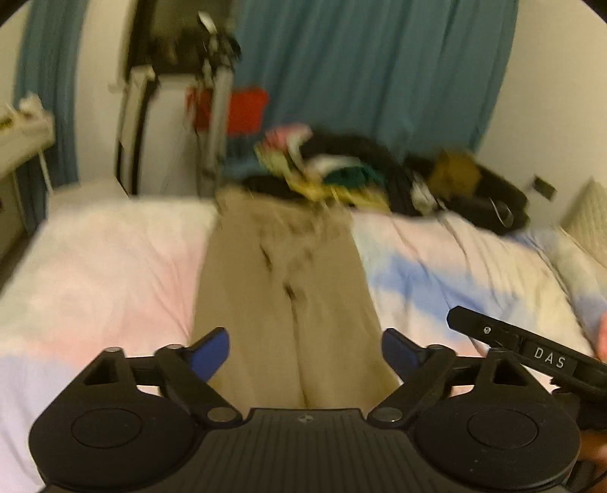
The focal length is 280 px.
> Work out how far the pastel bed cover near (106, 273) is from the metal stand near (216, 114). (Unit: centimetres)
Best guess: 78.7 cm.
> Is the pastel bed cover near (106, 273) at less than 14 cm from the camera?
No.
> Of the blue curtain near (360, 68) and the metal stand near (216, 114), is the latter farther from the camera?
No.
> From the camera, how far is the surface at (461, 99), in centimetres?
The depth is 130.1 cm.
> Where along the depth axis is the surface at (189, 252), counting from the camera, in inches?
Somewhere near 17.0 in.
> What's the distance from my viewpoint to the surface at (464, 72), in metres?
About 1.186 m.
